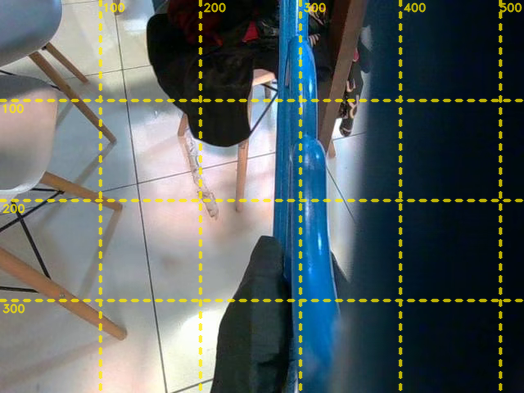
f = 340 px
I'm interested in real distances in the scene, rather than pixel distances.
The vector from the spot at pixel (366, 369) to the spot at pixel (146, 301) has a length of thirty-four inches.
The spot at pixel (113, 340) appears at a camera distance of thirty-one inches.
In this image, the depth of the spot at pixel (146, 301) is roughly thirty-three inches.
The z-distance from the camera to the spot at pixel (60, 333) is thirty-one inches.
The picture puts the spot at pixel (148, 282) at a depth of thirty-four inches.
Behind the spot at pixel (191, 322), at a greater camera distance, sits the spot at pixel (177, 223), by six inches.
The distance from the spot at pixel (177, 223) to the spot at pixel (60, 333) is fifteen inches.
